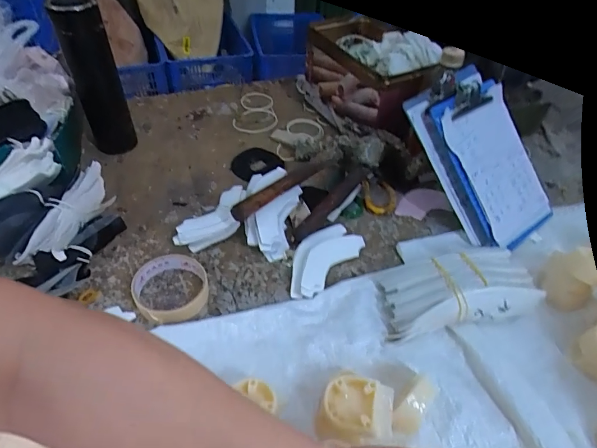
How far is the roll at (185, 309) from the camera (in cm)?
46.8
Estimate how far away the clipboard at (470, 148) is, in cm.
57.2
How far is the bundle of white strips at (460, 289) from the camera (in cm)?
47.0
